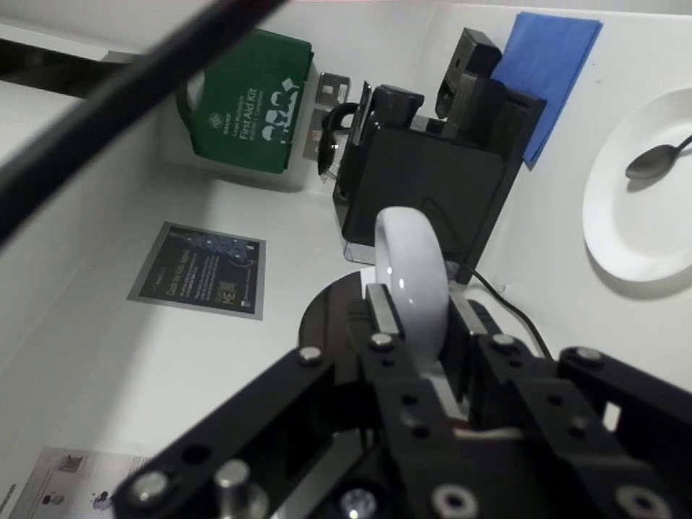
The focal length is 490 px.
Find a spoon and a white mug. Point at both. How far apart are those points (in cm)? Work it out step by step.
Spoon: at (655, 161), depth ≈ 48.5 cm
White mug: at (408, 253), depth ≈ 16.4 cm
Gap across the image ≈ 31.7 cm
Depth gap = 48.5 - 16.4 = 32.1 cm
Distance = √(gap across the image² + depth gap²) = √(31.7² + 32.1²) = 45.1 cm
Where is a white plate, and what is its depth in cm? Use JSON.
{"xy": [658, 220], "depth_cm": 47.9}
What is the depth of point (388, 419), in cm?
8.9
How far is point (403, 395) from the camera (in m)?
0.10
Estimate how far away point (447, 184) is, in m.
0.74
